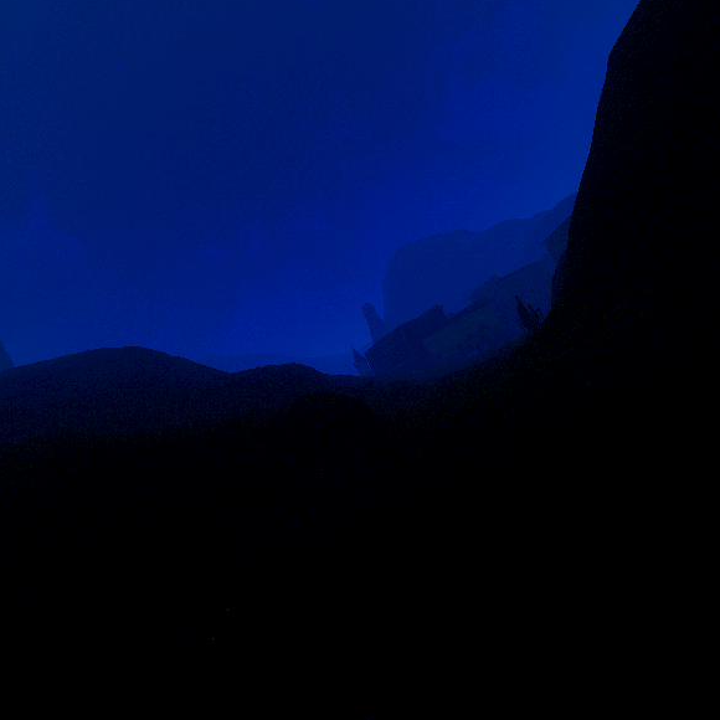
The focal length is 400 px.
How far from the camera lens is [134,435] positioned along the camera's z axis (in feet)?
64.0

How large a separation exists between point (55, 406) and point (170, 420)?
420 inches

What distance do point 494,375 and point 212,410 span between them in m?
24.1

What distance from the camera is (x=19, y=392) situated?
1492 inches

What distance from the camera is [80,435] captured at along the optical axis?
68.2 feet

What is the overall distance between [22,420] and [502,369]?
34722 mm

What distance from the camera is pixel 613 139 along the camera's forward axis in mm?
14406

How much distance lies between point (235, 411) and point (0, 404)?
20.8 meters

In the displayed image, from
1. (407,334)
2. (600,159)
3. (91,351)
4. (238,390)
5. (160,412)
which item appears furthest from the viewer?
(407,334)

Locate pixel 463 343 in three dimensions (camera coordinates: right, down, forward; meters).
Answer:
(17.59, -2.85, 66.44)

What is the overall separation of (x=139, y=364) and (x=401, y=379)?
102 feet

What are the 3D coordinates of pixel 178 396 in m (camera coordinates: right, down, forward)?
(-16.03, 3.21, 35.91)

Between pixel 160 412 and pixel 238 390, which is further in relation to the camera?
pixel 238 390

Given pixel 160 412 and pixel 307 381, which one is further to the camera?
pixel 307 381

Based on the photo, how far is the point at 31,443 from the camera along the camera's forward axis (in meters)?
18.0

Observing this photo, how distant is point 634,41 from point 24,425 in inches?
1667

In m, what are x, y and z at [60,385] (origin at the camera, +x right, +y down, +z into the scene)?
(-29.10, 2.44, 39.90)

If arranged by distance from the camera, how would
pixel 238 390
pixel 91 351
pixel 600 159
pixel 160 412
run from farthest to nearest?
pixel 91 351, pixel 238 390, pixel 160 412, pixel 600 159

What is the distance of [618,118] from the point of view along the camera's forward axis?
14354mm

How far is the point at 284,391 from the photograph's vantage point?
36.3 metres

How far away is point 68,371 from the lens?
44.0 m

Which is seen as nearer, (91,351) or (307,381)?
(307,381)

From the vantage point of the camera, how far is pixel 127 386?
38.2m
